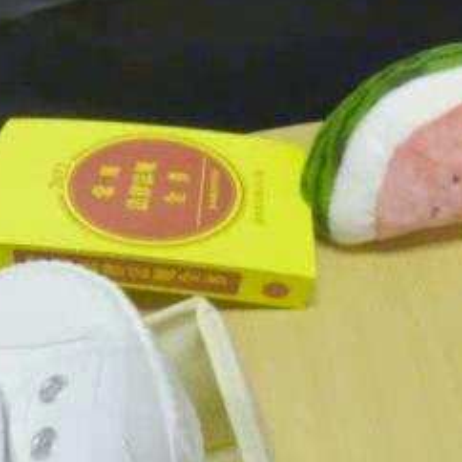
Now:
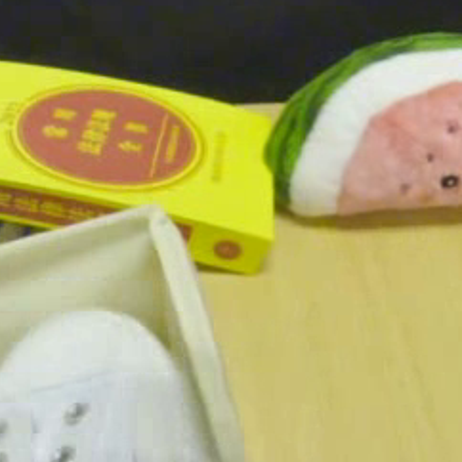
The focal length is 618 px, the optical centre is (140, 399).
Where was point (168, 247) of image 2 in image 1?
[212, 333]
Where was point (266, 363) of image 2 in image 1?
[322, 394]
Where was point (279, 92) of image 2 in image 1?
[310, 112]
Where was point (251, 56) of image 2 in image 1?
[277, 74]
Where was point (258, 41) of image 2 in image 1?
[281, 57]
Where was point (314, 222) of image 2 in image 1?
[355, 249]
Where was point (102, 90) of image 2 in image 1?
[140, 140]
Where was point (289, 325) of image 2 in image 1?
[340, 355]
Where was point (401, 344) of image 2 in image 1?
[445, 364]
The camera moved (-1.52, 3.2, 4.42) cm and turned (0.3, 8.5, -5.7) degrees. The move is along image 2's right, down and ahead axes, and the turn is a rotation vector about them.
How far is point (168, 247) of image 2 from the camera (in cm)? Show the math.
Match in image 1: (212, 333)
Lens distortion: too large to triangulate
Depth by eye ≈ 20.9 cm
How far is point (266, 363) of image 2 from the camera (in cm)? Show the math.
Match in image 1: (322, 394)
Lens distortion: too large to triangulate
Depth by eye ≈ 36.6 cm
